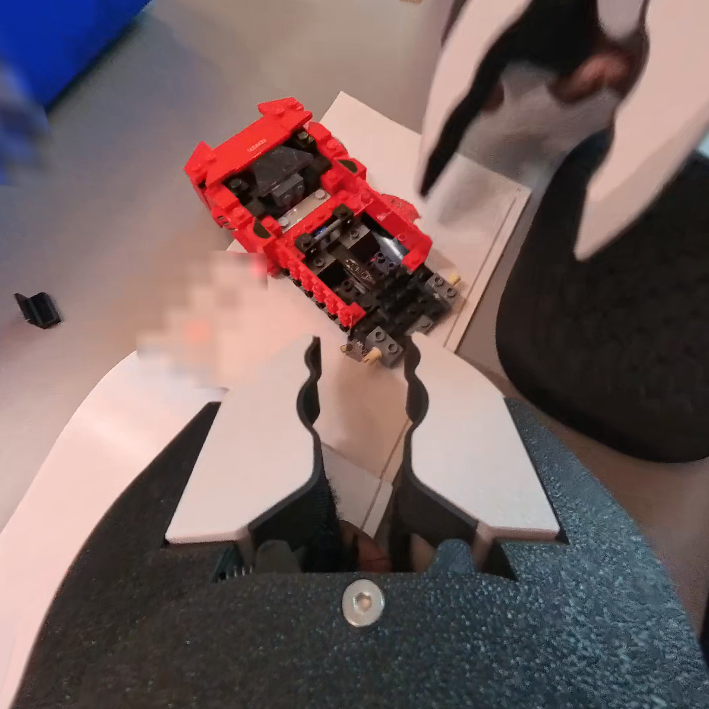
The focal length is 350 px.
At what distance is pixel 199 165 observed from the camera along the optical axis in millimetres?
157

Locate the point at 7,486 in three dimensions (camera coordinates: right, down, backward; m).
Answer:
(-0.143, 0.055, -0.147)

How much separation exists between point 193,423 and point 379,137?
0.641 feet

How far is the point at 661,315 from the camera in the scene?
16.5 cm

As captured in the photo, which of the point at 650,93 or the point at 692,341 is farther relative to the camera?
the point at 692,341

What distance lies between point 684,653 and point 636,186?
12.3cm

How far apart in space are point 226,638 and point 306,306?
14.4 centimetres

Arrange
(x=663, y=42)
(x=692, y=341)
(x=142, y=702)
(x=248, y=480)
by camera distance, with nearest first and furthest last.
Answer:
(x=142, y=702), (x=248, y=480), (x=663, y=42), (x=692, y=341)

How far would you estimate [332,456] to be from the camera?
0.155 m

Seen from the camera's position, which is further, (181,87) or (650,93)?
(181,87)

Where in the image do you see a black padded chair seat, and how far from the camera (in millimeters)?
[622,328], 163 millimeters

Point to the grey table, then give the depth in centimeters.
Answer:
(129, 198), 18.8 centimeters

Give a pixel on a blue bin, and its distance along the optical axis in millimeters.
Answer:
[39,27], 172 millimeters

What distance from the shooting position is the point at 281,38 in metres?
0.225

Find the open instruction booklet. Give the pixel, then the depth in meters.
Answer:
(478, 225), 0.195 meters

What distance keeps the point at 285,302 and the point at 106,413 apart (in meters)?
0.089

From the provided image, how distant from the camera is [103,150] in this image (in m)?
0.194

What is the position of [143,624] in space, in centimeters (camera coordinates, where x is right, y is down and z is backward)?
(-3.1, 4.0, -5.1)

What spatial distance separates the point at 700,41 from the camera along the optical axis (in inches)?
3.77

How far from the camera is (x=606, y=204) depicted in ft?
0.373

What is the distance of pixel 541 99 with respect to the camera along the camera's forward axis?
225mm
